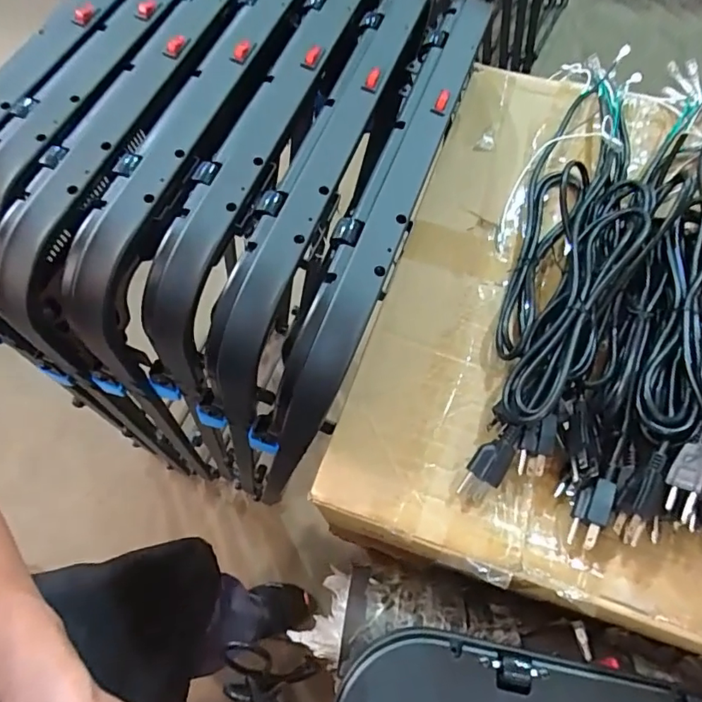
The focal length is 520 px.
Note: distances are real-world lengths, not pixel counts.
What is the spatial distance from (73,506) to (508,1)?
2.145 meters

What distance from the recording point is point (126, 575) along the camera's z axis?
2.073 feet

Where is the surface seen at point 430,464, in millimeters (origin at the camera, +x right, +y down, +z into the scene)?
(66, 94, 437)

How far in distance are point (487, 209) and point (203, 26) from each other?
0.343 meters

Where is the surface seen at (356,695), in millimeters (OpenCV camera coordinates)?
(4, 253, 390)

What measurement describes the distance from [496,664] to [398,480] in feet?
0.489

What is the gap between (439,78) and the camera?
0.450 meters

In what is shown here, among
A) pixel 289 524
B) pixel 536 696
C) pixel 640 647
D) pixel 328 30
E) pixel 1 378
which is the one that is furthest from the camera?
pixel 1 378

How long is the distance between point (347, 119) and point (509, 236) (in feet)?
0.665

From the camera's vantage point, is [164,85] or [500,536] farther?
[164,85]

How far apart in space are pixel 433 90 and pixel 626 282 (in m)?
0.242

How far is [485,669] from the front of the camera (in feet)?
1.286

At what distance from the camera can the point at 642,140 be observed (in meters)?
0.577

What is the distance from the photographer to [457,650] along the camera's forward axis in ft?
1.315

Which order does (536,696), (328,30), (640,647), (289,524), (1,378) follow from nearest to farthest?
(536,696) → (640,647) → (328,30) → (289,524) → (1,378)

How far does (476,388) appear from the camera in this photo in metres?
0.466

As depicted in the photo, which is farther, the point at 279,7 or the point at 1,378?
the point at 1,378

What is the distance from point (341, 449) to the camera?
0.444 m

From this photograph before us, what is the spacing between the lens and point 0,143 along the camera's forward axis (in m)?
0.442

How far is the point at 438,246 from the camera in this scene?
52.8 centimetres

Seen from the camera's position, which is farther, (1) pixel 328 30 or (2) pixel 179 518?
(2) pixel 179 518

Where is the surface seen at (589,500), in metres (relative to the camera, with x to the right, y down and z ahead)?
(0.182, 0.114, 0.401)

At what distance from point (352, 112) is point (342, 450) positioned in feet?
0.945
